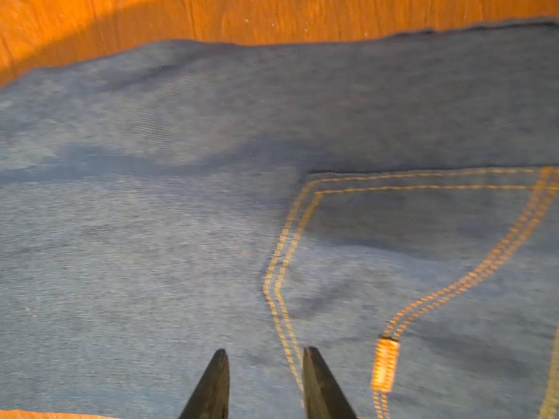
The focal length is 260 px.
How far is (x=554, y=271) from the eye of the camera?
0.12m

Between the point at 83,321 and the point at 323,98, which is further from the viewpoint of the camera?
the point at 83,321

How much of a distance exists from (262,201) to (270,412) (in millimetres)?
131

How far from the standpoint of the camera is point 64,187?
0.495ft

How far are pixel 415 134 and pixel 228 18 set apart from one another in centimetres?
10.1

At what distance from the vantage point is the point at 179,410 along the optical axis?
181 millimetres

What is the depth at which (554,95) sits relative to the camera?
114 mm

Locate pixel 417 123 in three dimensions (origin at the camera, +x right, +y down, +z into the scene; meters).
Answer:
(0.062, -0.036, 0.123)

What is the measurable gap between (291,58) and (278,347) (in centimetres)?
15.0

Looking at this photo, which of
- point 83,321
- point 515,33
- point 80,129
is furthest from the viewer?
point 83,321

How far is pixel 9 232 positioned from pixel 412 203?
0.24m

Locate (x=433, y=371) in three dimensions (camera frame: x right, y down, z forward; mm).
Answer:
(84, 83, 146)

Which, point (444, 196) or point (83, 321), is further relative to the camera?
point (83, 321)

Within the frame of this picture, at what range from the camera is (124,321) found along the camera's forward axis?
0.557 ft

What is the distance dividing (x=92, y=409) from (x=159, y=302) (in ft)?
0.40

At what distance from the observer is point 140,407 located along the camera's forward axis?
18.9 centimetres

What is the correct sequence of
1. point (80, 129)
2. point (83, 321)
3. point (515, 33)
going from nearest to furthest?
1. point (515, 33)
2. point (80, 129)
3. point (83, 321)

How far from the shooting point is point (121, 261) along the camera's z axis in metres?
0.16

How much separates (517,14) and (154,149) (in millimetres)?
172

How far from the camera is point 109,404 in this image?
193mm

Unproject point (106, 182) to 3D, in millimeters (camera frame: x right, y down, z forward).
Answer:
(-99, -15, 147)

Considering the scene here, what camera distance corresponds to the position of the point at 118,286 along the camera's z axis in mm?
163

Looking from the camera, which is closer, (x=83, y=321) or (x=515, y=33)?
(x=515, y=33)
